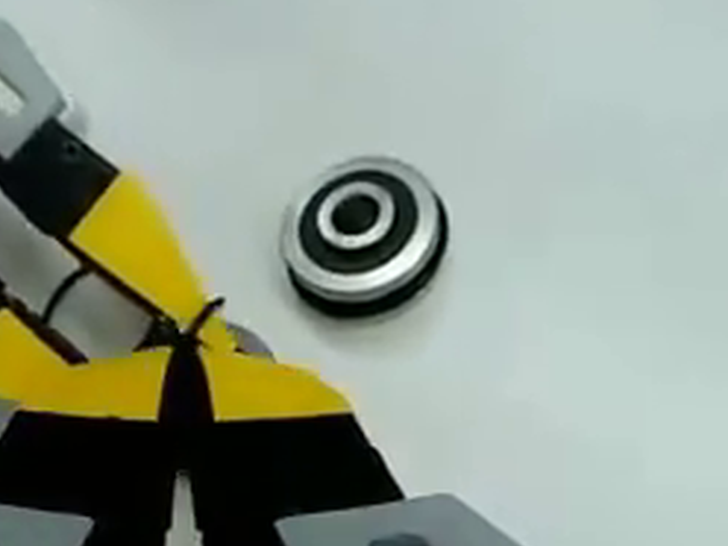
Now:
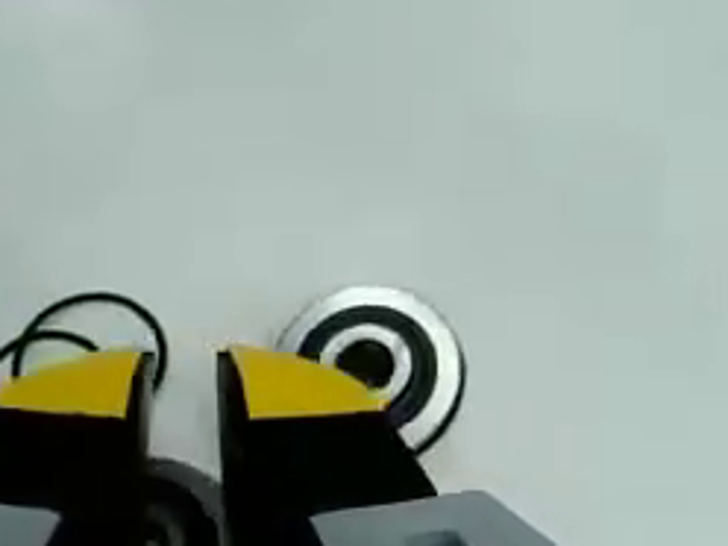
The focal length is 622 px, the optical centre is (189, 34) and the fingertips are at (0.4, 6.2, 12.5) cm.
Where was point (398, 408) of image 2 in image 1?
[381, 249]
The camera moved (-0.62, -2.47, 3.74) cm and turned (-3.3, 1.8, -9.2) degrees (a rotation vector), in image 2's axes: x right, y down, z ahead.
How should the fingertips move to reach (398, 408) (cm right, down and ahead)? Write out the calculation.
Match in image 1: (381, 249)
Lens distortion: too large to triangulate
Depth by eye: about 10.2 cm
Right of the camera: about 4.1 cm
Down from the camera: about 7.4 cm
Offset = (right, down, depth) - fingertips = (4.1, 7.4, 10.2) - (0.4, 6.2, 12.5) = (3.7, 1.2, -2.3) cm
Would the fingertips close on that exact spot? maybe
